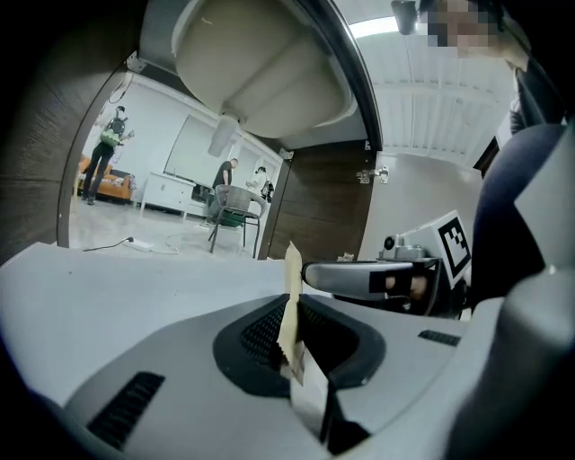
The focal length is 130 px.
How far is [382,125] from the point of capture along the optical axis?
2.09 meters

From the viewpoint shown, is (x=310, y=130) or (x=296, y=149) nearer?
(x=310, y=130)

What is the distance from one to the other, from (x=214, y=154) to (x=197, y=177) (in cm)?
384.7

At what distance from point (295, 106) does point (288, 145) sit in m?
0.36

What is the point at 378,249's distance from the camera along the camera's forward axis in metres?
0.34

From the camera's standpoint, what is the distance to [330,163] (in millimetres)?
490

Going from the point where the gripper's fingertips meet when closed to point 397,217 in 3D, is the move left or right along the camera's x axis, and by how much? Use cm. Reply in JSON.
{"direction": "right", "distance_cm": 29.3}

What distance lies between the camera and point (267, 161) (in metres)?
4.58

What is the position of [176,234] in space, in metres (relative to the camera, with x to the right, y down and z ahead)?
(-1.193, 0.047, 1.199)

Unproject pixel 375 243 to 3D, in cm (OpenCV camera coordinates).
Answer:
(24.4, 4.1, 34.8)

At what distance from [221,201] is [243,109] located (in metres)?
1.30

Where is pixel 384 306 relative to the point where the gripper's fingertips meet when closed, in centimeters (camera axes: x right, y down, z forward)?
(10.0, 3.5, 1.4)

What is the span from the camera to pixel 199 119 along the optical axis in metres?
2.57

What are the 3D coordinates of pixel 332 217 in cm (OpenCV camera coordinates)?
(15.3, -4.1, 46.1)

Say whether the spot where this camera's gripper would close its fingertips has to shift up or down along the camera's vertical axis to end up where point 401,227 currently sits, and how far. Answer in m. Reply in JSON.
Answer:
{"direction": "up", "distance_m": 0.058}

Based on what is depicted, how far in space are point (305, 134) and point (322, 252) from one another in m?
0.48

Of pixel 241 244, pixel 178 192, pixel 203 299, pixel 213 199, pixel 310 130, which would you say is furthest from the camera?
pixel 213 199

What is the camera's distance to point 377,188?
0.36 metres

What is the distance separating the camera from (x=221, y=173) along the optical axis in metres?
2.54

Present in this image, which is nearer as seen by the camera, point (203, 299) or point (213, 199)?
point (203, 299)

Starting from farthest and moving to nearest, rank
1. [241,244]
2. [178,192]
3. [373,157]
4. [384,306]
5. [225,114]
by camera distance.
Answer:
[178,192], [241,244], [373,157], [225,114], [384,306]

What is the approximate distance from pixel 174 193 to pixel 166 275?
3.13 m

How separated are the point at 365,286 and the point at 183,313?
0.22m

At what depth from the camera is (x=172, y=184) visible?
2.22 meters

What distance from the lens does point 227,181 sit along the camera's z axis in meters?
2.60

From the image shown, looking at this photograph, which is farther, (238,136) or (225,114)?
(238,136)

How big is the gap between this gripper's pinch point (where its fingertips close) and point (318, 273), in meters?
0.03
